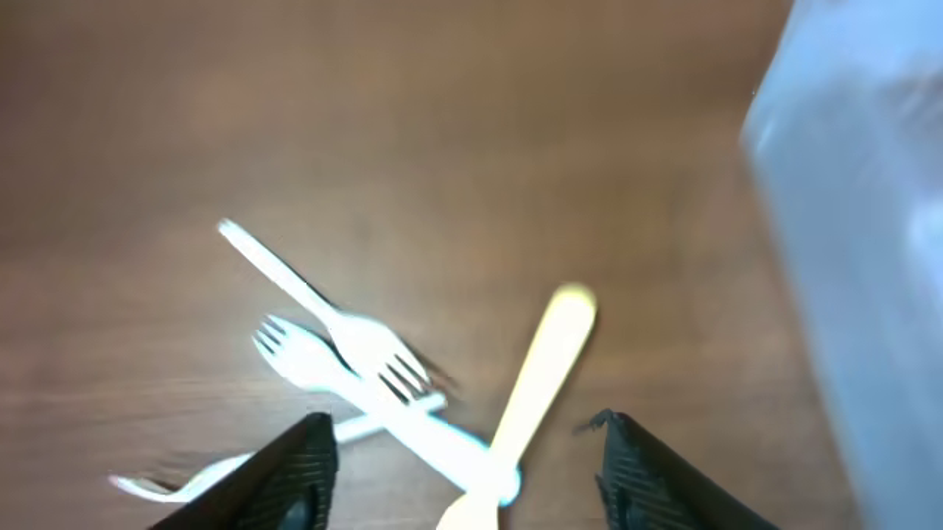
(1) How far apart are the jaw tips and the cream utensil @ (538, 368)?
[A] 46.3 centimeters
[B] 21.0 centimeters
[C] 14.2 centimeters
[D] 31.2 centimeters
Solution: C
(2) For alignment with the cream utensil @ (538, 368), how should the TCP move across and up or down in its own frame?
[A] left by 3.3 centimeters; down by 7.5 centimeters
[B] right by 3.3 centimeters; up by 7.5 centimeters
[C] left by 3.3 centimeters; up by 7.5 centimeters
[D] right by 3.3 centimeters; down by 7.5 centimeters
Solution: D
